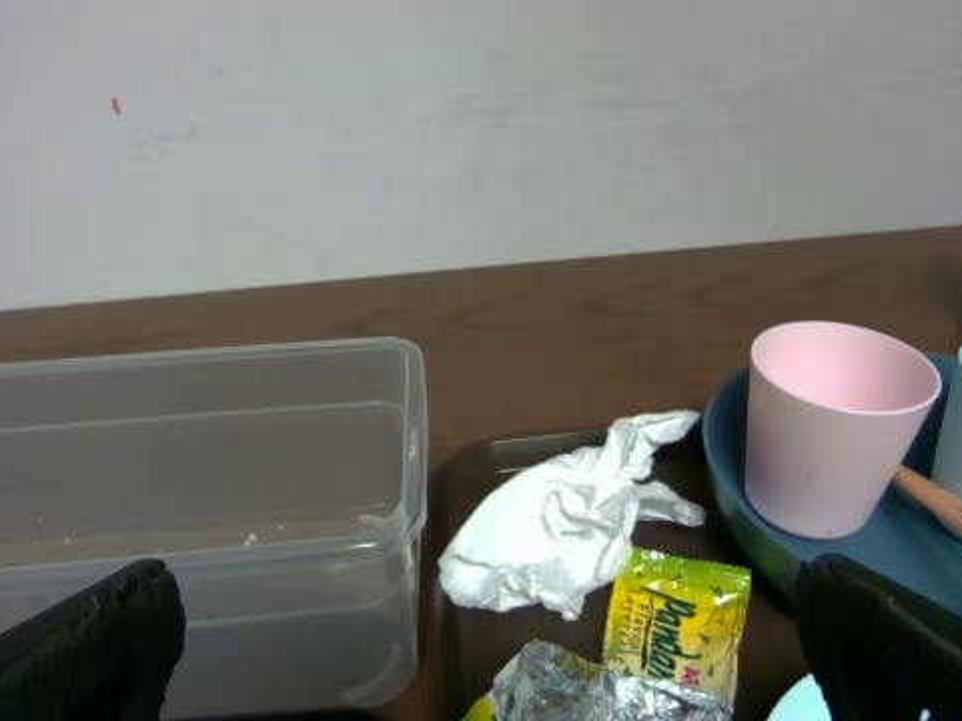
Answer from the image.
Operator: gripper moves left: farther from the foil at <552, 687>? Write 1 for yes and 0 for no.
Robot: 1
Operator: is the gripper left of the yellow-green wrapper at <676, 607>? Write 1 for yes and 0 for no.
Robot: 1
